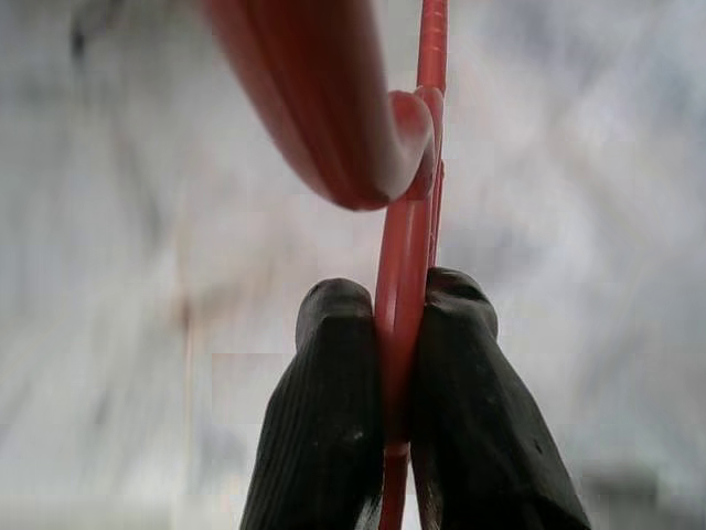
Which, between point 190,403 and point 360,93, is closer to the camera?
point 360,93

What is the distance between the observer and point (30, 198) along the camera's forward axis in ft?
2.885

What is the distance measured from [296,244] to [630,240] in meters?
0.562

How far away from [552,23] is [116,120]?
85.2cm

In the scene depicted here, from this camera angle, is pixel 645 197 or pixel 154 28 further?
pixel 154 28

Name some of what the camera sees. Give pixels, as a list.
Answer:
- red plastic hanger (402,236)

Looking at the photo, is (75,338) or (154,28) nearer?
(75,338)

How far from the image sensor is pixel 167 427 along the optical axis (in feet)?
2.435

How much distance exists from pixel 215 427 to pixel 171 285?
0.258m

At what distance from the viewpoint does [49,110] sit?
0.916m

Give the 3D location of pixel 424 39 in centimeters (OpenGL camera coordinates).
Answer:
(1.8, 6.1, -12.1)

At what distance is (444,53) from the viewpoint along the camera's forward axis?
0.390 ft

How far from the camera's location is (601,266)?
73.2 cm

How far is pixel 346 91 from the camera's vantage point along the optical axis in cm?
6.5

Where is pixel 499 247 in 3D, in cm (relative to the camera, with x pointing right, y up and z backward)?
(23.0, 2.6, -73.0)

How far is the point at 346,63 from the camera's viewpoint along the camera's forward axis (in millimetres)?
62

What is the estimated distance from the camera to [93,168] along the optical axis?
2.848 ft

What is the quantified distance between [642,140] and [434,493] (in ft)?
2.912
